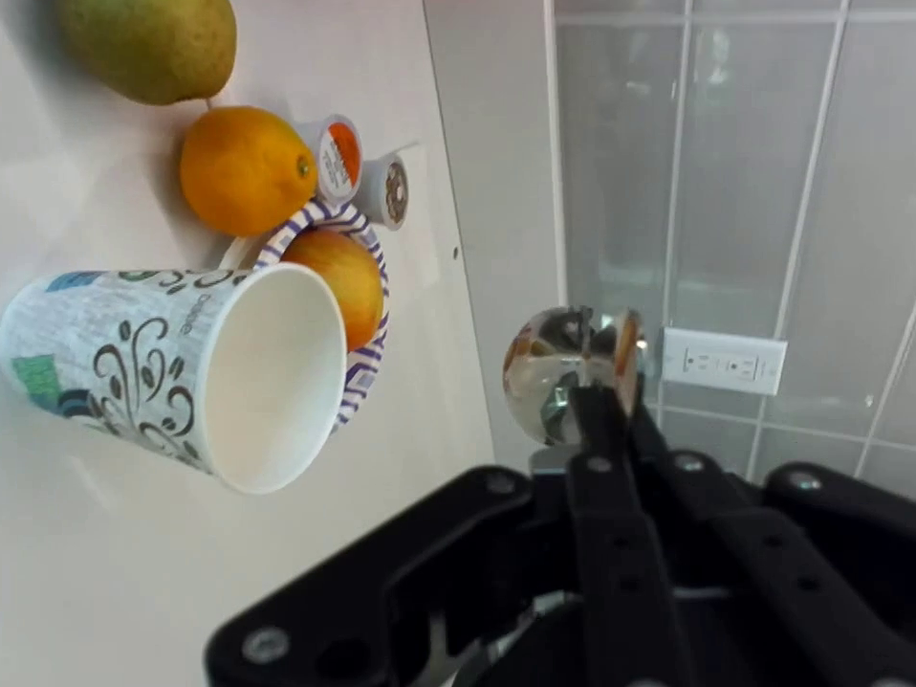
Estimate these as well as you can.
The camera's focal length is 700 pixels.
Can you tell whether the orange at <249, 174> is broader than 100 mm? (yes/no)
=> No
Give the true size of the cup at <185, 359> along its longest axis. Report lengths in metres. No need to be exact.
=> 0.13 m
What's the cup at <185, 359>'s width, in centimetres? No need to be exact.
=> 7 cm
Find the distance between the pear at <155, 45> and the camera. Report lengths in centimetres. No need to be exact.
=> 26 cm
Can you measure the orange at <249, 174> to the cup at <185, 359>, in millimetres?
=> 132 mm
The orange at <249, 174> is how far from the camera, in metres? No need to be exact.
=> 0.33 m
